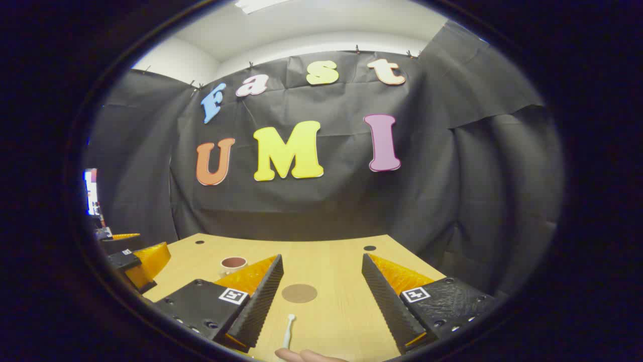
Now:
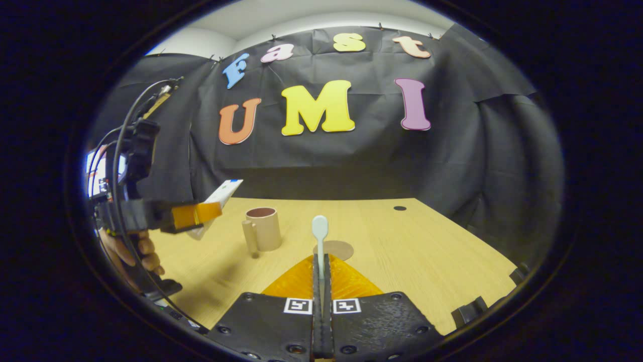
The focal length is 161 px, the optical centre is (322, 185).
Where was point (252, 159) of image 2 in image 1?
[228, 202]
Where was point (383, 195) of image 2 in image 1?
[355, 234]
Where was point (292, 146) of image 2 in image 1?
[264, 192]
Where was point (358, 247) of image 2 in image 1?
[321, 290]
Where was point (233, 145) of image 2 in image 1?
[210, 186]
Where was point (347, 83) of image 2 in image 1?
[317, 124]
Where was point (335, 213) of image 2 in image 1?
[306, 258]
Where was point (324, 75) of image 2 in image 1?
[295, 114]
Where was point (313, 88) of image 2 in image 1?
[283, 129]
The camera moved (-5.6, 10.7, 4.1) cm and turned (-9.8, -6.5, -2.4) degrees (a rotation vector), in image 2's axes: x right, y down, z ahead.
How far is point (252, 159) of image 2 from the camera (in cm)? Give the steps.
In image 1: (228, 202)
Lens distortion: too large to triangulate
Depth ~ 81.3 cm
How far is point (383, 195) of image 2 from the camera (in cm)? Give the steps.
In image 1: (355, 234)
Lens distortion: too large to triangulate
Depth ~ 74.8 cm
